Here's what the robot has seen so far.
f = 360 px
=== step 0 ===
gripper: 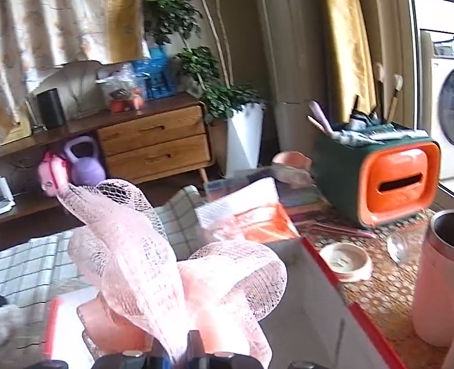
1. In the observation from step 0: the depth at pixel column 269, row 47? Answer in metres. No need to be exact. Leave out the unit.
1.8
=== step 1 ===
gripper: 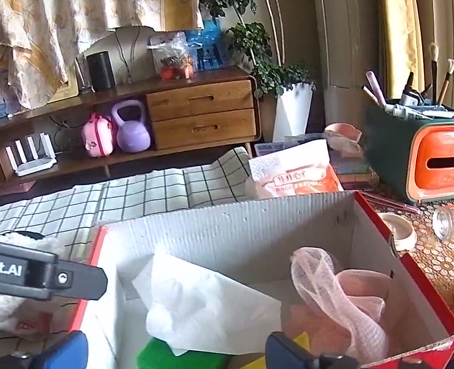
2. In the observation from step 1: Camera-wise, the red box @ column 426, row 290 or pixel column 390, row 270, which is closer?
red box @ column 426, row 290
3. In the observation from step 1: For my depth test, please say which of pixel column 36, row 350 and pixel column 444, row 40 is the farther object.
pixel column 444, row 40
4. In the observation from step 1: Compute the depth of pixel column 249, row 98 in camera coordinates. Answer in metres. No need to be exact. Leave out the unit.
1.8
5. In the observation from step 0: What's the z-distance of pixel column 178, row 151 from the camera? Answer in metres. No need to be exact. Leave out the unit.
1.8
